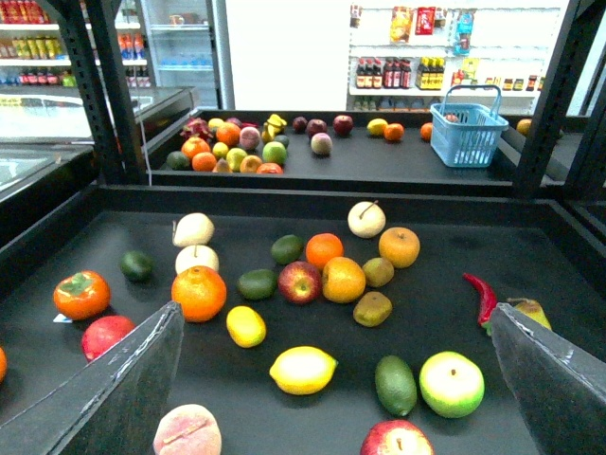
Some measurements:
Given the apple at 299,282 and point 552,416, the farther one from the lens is the apple at 299,282.
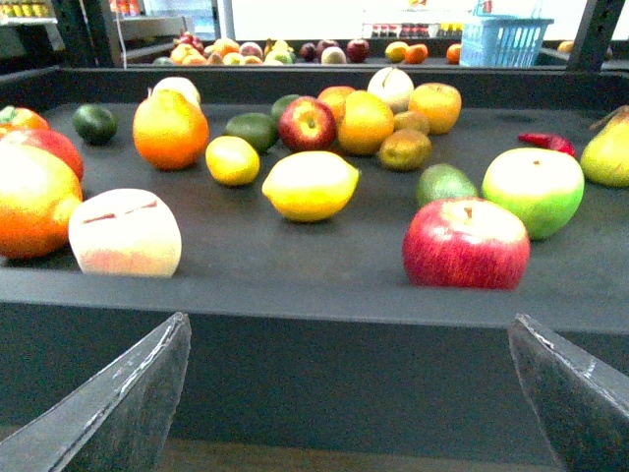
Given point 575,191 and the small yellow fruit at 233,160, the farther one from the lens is the small yellow fruit at 233,160.
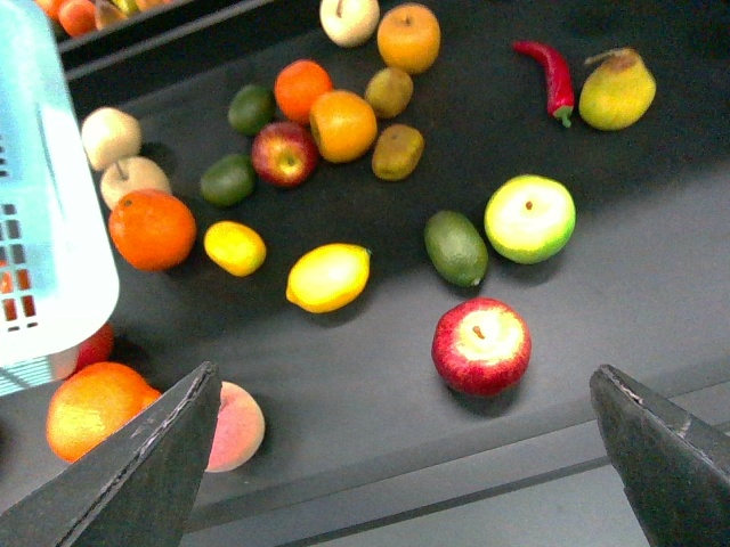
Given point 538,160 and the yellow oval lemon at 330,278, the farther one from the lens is point 538,160.
